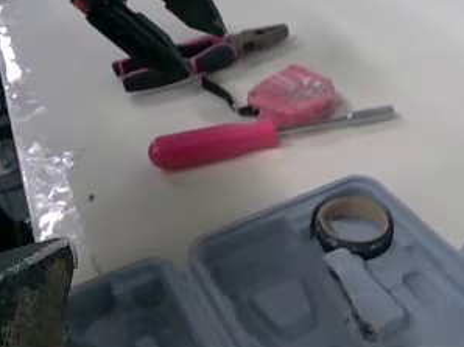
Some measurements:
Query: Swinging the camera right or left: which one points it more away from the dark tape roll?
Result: left
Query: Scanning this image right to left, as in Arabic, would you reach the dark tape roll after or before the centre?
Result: before
